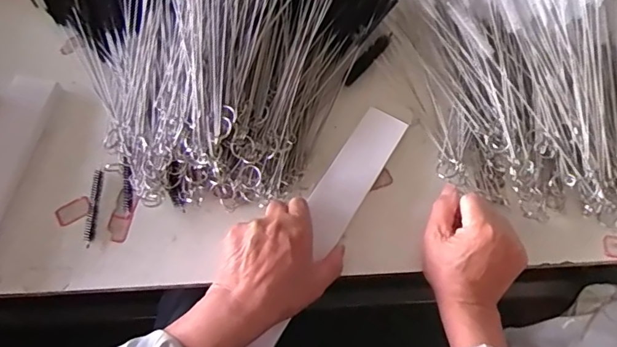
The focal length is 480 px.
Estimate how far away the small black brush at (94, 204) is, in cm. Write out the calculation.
Edge pixels: (100, 169), (87, 248)
Physical size parallel to the image plane ≈ 8.9 cm
Apparent size = √((100 - 87)² + (248 - 169)²) = 80 px
Depth = focal length · physical size / apparent size = 480 · 8.9 / 80 = 53.4 cm
